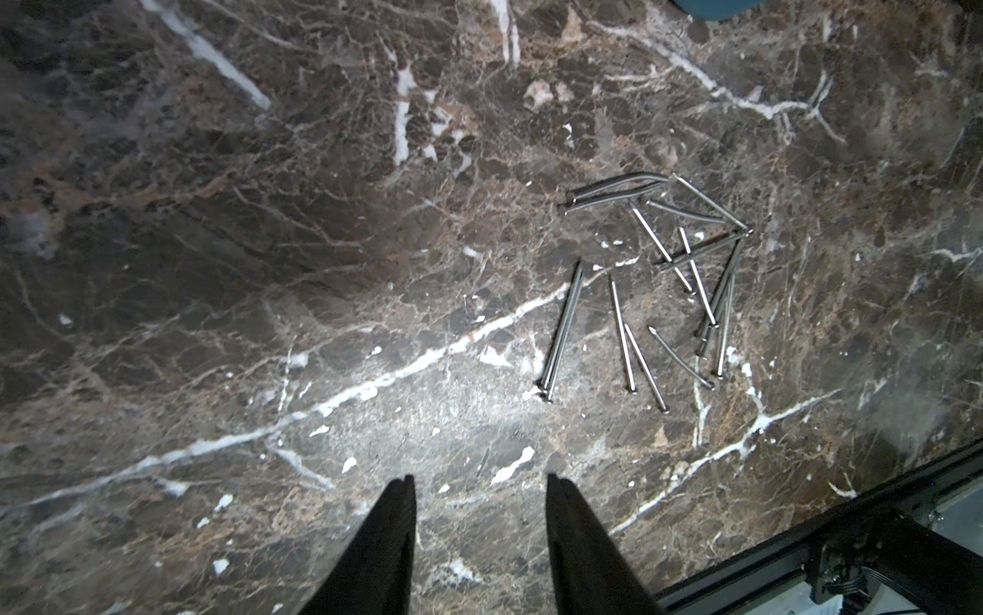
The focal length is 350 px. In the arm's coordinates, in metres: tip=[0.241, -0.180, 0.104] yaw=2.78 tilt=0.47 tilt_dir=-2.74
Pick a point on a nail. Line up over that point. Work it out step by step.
Nail: at (636, 349)
Where the gripper would land: (423, 377)
Gap right in the picture: about 0.137 m
Gap up in the picture: about 0.000 m
Picture right, in the arm's axes = (cos(yaw), sin(yaw)) = (cos(2.78), sin(2.78)) = (-0.935, 0.354)
Picture up, in the arm's axes = (-sin(yaw), cos(yaw)) = (-0.354, -0.935)
Move = gap right * picture right + gap up * picture up = 0.137 * (-0.935, 0.354) + 0.000 * (-0.354, -0.935) = (-0.128, 0.048) m
Target = tip + move = (0.241, -0.180) + (-0.128, 0.048) = (0.113, -0.132) m
Length of the move = sqrt((-0.128)^2 + 0.048^2) = 0.137 m
Lined up before the move (within 0.02 m)? 0.137 >= 0.02, so no
